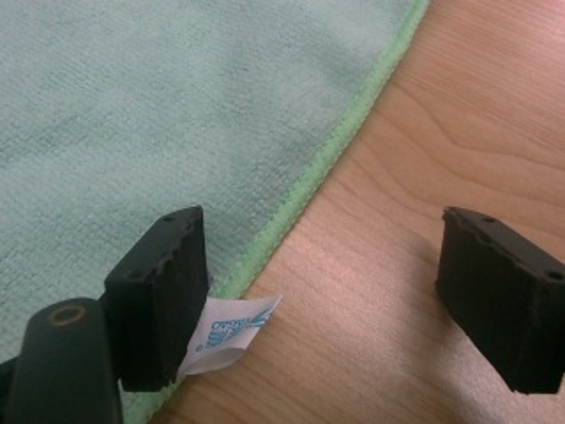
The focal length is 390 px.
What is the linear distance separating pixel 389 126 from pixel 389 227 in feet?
0.121

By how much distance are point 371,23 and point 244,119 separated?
6.6 cm

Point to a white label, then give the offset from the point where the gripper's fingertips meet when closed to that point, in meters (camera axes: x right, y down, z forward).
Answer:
(232, 333), offset (-0.025, 0.026, -0.009)

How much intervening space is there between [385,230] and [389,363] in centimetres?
3.7

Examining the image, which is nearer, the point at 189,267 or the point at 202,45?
the point at 189,267

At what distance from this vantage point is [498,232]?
76 millimetres

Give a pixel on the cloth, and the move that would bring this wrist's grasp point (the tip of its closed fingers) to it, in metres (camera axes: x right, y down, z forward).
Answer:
[94, 113], offset (-0.077, -0.041, 0.022)

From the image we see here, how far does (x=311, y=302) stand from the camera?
0.107m

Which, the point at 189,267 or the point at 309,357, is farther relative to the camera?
the point at 309,357

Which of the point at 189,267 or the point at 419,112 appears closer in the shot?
the point at 189,267

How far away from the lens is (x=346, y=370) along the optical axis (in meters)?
0.100

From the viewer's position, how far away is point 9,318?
0.109 m

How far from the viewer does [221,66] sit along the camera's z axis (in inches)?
5.59

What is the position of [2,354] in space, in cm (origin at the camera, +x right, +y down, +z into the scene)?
(-7.0, 3.6, 9.7)

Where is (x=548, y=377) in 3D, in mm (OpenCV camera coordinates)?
(47, 29, 66)

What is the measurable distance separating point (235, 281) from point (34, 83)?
10.6 cm

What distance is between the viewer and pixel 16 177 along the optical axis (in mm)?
126

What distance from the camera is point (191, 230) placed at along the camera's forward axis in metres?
0.083

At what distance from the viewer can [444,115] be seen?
5.14 inches
